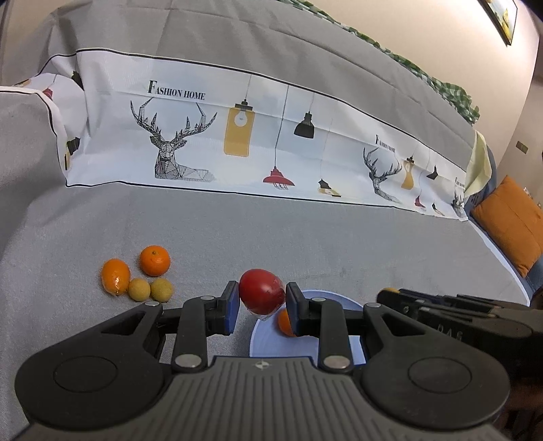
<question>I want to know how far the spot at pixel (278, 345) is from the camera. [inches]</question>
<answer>Looks like 10.4 in.</answer>
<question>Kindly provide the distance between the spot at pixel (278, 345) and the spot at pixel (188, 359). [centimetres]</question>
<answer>About 22.8 cm, straight-line.</answer>
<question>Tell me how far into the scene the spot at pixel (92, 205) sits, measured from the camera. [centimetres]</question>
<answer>Looks like 32.4 cm.</answer>
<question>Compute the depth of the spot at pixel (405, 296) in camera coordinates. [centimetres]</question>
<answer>18.4 cm.</answer>
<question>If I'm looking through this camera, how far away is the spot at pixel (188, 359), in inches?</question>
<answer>The camera is 2.4 in from the spot at pixel (188, 359).</answer>
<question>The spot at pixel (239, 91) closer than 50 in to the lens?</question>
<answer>Yes.</answer>
